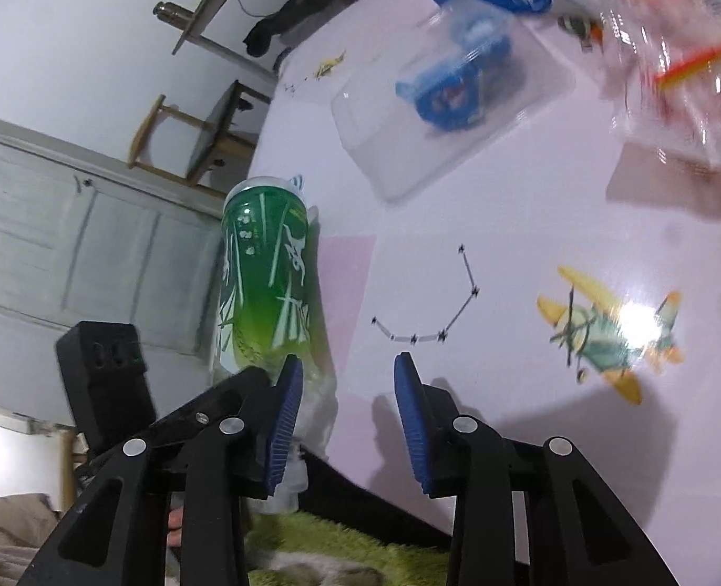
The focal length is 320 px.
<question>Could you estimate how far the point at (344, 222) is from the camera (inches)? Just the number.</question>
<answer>9.7</answer>
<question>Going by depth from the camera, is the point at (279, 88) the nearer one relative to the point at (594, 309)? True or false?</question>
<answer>False</answer>
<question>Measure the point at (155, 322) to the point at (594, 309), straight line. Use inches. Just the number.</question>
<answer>70.9</answer>
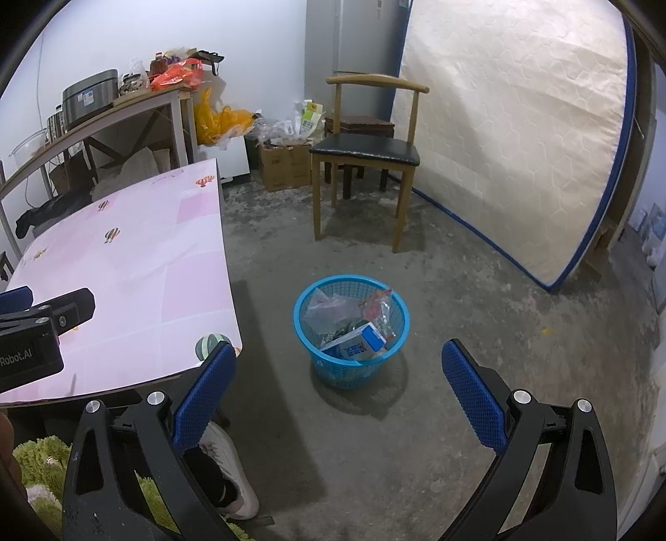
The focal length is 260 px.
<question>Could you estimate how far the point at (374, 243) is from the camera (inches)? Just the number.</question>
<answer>43.5</answer>
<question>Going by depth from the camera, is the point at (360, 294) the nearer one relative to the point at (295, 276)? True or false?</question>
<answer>True</answer>
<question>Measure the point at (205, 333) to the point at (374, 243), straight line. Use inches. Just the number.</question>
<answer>38.0</answer>
